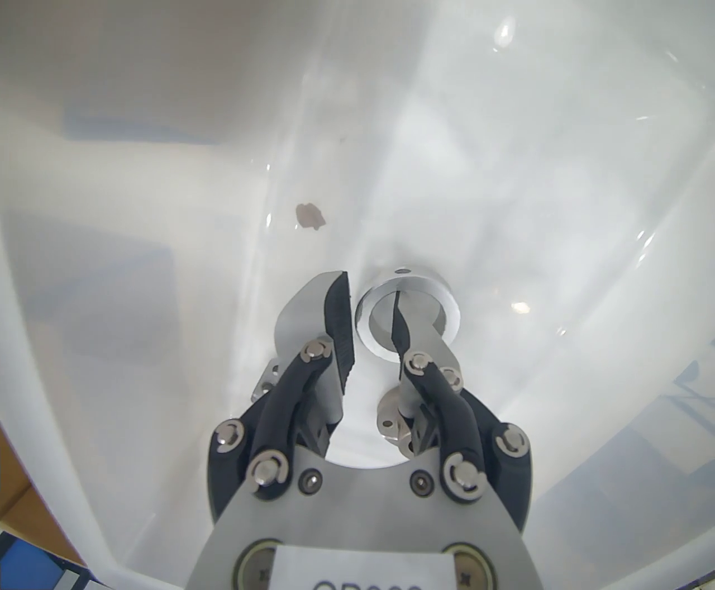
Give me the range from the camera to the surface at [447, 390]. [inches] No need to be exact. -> The surface at [447, 390] sits about 3 in away.
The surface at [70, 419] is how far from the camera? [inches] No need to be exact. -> That's 9 in.
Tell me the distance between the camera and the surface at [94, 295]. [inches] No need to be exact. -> Roughly 6 in from the viewpoint.
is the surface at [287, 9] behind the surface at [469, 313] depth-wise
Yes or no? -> no
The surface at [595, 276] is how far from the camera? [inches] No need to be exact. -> The camera is 5 in from the surface at [595, 276].
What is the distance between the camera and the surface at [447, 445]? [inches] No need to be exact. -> Somewhere near 3 in.
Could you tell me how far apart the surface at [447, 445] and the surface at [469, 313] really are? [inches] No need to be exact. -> Roughly 3 in.
